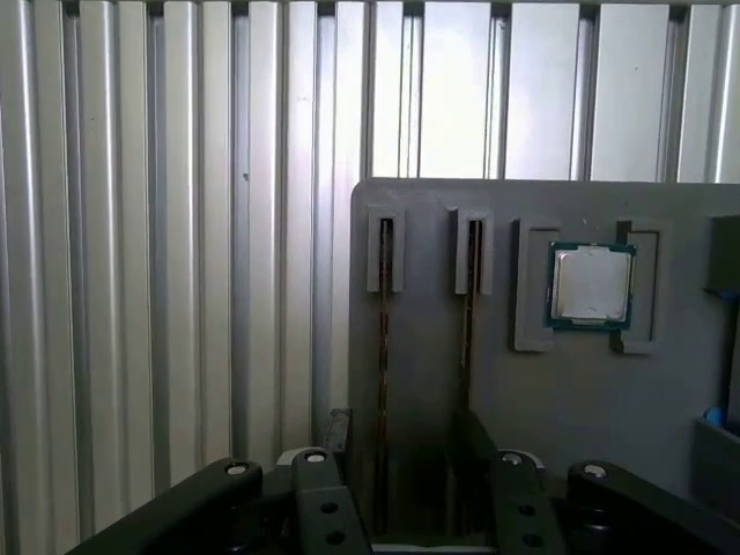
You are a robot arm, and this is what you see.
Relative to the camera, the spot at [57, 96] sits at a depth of 21 cm.
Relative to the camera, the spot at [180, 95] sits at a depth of 21 cm.
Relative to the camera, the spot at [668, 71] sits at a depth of 20 cm.
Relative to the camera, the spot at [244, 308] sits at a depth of 22 cm.
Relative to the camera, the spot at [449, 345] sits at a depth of 21 cm.
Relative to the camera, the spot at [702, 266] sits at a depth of 20 cm.
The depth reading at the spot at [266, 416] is 22 cm.
